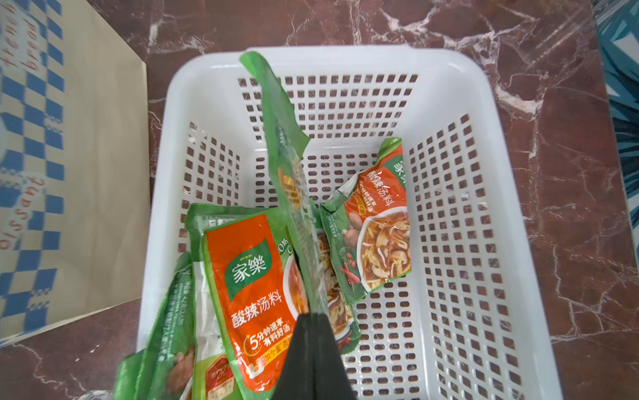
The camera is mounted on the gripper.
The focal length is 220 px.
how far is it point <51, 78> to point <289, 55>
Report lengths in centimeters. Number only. 18.3
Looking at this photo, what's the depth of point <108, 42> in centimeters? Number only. 24.1
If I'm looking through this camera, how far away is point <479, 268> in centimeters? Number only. 18.3
